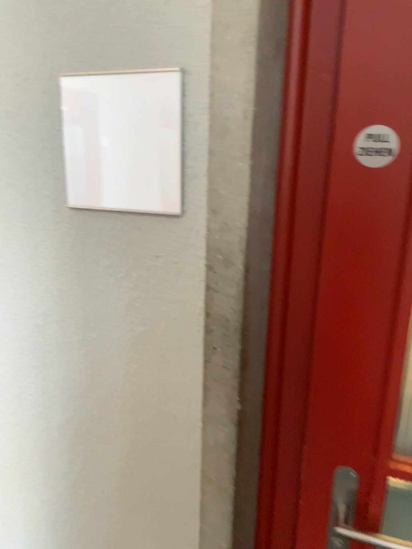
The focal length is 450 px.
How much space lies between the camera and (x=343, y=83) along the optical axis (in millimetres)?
642

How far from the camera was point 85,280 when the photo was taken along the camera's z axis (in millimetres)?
818

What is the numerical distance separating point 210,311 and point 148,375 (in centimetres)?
19

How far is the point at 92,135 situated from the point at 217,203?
25 cm

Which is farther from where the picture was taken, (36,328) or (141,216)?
(36,328)

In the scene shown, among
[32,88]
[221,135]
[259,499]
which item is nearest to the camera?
[221,135]

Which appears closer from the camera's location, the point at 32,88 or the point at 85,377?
the point at 32,88

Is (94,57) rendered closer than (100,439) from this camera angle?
Yes

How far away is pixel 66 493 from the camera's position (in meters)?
0.96

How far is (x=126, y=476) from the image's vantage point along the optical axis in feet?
2.91

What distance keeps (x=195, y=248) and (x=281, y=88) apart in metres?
0.27

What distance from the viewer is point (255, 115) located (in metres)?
0.65

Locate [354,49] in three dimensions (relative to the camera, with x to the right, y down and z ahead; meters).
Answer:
(0.21, -0.30, 0.63)

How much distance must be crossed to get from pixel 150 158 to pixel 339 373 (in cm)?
46

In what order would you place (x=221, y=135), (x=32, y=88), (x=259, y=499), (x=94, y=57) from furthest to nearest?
(x=259, y=499)
(x=32, y=88)
(x=94, y=57)
(x=221, y=135)

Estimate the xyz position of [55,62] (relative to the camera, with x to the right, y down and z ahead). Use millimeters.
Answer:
(-242, -335, 738)

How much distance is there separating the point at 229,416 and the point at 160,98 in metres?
0.51

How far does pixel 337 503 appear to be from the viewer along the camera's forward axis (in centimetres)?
79

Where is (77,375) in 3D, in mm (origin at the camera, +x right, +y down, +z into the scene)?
(-246, 205, 874)

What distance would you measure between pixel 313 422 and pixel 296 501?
7.3 inches

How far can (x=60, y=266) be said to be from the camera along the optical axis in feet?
2.72

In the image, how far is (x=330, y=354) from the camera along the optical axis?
0.75 metres

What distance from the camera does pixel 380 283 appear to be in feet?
2.26
